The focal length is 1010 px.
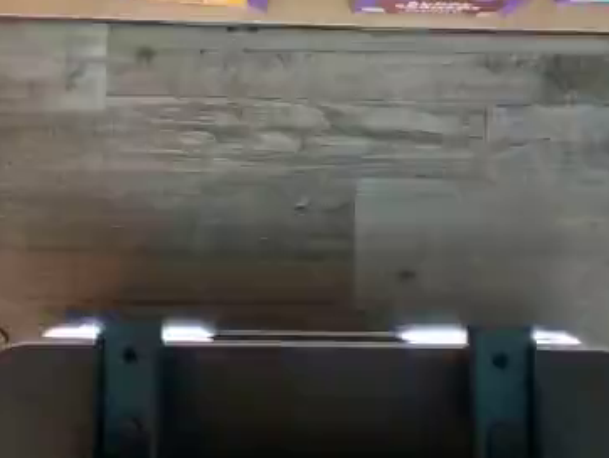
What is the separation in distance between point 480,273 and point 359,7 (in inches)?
11.50

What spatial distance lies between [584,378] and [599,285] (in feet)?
1.181

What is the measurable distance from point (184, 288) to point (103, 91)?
0.697 feet

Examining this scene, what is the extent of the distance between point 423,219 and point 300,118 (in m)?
0.157

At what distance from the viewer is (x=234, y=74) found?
39.37 inches

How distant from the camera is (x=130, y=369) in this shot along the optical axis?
25.40 inches

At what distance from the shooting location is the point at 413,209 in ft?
3.313

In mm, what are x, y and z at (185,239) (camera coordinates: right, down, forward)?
(-118, 11, 1006)

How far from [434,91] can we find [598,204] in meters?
0.193

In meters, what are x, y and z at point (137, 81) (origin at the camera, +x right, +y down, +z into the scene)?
(-0.167, -0.147, 0.998)

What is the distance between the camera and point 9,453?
0.674 meters

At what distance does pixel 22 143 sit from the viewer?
0.998 meters

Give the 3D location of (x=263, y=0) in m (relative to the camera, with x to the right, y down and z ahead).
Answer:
(-0.036, -0.199, 0.878)

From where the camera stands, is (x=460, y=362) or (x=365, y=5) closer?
(x=460, y=362)

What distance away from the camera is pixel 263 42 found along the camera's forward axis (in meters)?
0.999

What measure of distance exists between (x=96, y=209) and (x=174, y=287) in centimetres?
11.0

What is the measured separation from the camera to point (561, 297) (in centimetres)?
101.6

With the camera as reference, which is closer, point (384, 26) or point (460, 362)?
point (460, 362)

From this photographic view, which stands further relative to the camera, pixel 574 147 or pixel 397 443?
pixel 574 147

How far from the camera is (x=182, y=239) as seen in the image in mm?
1005

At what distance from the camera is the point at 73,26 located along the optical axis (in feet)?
3.260
